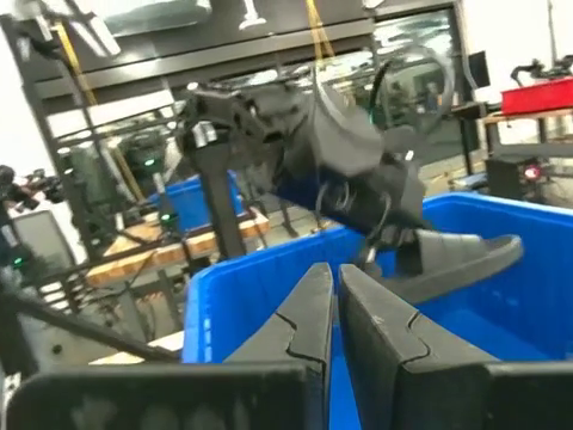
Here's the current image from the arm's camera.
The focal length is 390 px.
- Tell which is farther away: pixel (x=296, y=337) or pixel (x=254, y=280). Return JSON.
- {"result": "pixel (x=254, y=280)"}
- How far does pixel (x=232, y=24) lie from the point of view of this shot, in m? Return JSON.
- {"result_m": 5.110}
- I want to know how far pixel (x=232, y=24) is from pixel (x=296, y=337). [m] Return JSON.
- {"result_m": 5.683}
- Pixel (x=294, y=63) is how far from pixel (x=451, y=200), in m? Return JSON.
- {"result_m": 5.115}
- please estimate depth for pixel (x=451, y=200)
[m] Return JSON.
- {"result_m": 0.608}
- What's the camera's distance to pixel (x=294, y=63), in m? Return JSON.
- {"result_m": 5.297}
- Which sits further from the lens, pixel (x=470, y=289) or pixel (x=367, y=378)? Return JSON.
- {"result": "pixel (x=470, y=289)"}
